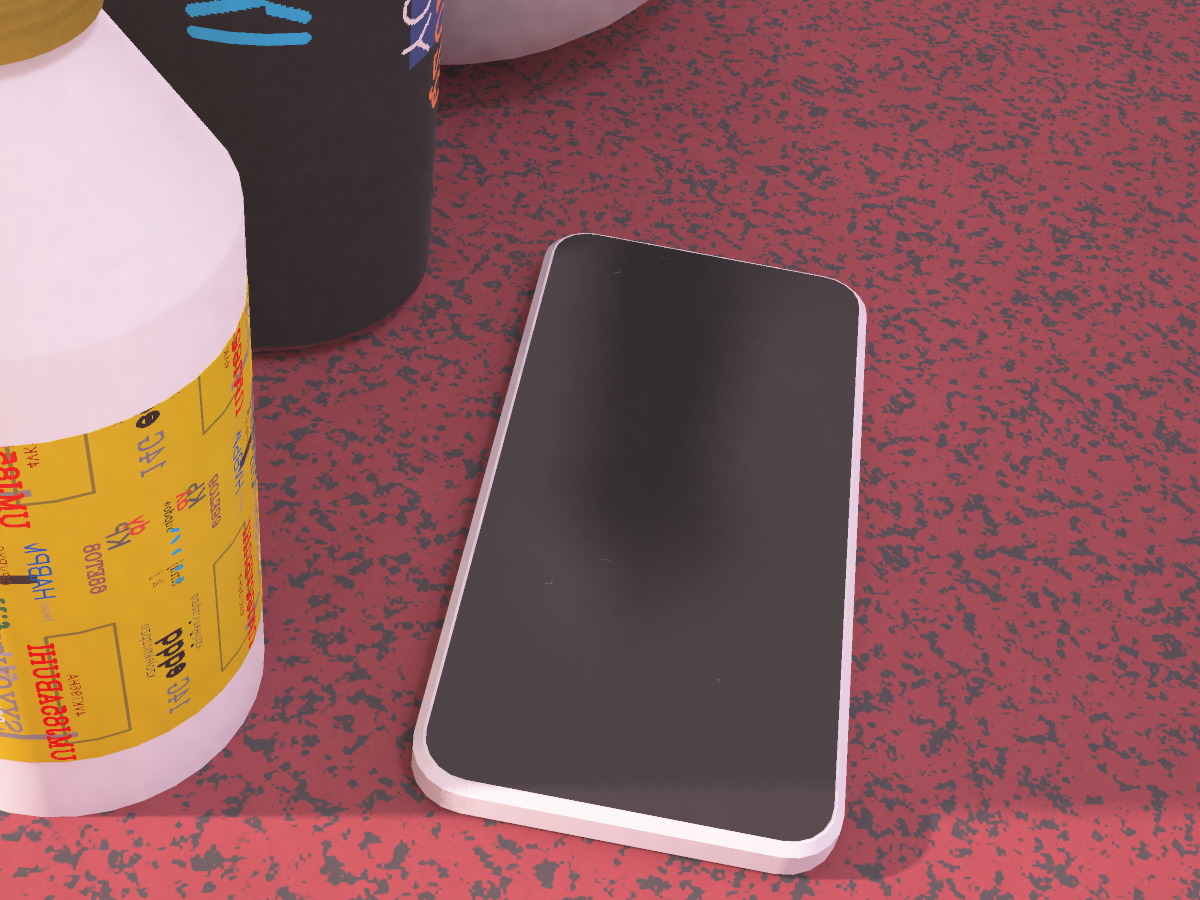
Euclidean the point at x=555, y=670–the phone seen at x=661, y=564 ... 3 cm
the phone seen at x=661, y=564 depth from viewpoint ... 29 cm
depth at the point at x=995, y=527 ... 31 cm
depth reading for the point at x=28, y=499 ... 20 cm
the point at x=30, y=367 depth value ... 18 cm
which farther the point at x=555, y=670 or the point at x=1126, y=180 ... the point at x=1126, y=180
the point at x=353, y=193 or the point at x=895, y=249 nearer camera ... the point at x=353, y=193
